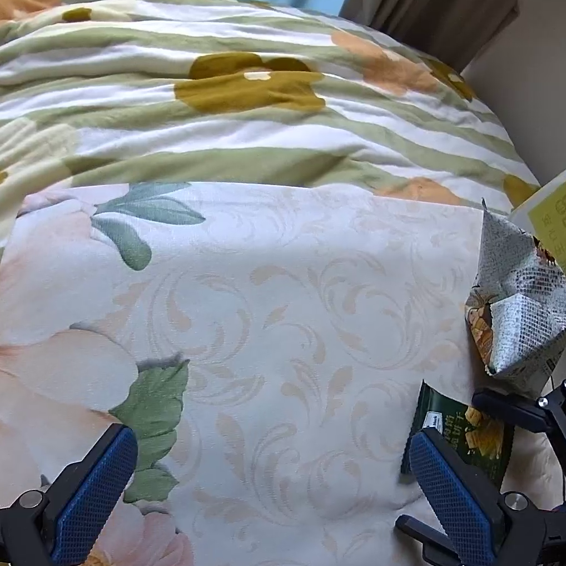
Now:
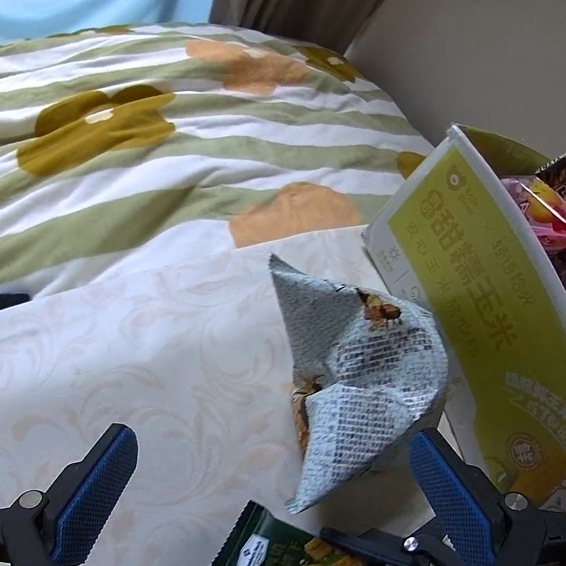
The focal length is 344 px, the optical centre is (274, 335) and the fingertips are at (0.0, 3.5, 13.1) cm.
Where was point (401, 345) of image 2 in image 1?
[553, 281]
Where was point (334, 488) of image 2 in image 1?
[519, 360]
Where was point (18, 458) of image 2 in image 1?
[250, 299]
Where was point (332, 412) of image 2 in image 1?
[516, 310]
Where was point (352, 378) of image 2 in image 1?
[526, 292]
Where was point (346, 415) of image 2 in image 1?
[525, 313]
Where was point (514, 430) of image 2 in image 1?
out of view
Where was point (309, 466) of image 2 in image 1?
[503, 341]
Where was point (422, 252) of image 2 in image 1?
[552, 238]
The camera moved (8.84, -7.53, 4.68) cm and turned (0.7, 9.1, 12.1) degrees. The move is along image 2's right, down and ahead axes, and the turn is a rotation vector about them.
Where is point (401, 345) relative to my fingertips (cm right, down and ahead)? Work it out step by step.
Same point in image 1: (553, 281)
Lens distortion: too large to triangulate
Depth by eye ≈ 15.4 cm
Right of the camera ≈ 6.0 cm
Down from the camera ≈ 0.5 cm
From the fingertips = (right, down, depth) - fingertips = (6.0, 0.5, 15.4) - (0.0, 3.5, 13.1) = (6.0, -3.0, 2.3) cm
If I closed now, would that point be between the fingertips? no
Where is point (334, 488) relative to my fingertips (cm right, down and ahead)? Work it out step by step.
Same point in image 1: (519, 360)
Lens distortion: too large to triangulate
Depth by eye ≈ 14.0 cm
Right of the camera ≈ 2.6 cm
Down from the camera ≈ 6.8 cm
From the fingertips = (right, down, depth) - fingertips = (2.6, 6.8, 14.0) - (0.0, 3.5, 13.1) = (2.6, 3.3, 0.9) cm
If I closed now, would that point be between the fingertips? no
